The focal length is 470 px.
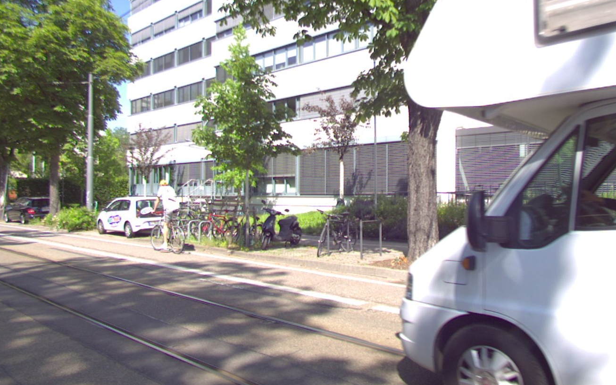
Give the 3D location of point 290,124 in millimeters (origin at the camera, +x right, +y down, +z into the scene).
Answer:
(-514, -1972, 13971)

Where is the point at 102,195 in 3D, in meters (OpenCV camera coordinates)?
(-20.81, 0.26, 48.70)

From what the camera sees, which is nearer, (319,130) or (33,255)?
(33,255)

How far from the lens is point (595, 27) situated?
236 centimetres

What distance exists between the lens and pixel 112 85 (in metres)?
28.6

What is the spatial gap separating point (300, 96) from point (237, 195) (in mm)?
7195

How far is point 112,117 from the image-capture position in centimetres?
2692

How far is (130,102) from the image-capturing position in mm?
45324

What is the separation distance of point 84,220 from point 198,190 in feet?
53.5

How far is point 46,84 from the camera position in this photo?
2208 centimetres

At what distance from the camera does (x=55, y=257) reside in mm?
11801

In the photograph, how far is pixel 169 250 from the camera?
12.4m

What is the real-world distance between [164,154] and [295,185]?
46.7 feet

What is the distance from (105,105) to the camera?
86.8 ft

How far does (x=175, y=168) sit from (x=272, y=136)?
36397 millimetres

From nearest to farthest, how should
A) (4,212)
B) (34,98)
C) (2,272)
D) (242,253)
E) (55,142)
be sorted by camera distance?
(2,272)
(242,253)
(55,142)
(34,98)
(4,212)

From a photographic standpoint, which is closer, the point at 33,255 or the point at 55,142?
the point at 33,255

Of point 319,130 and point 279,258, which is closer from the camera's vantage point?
point 279,258

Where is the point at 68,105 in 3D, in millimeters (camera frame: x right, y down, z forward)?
(-11293, -3997, 22648)

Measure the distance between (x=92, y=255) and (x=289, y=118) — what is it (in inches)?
252

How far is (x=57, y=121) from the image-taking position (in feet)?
73.9

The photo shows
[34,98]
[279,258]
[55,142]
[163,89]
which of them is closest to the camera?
[279,258]

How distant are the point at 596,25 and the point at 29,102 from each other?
1018 inches
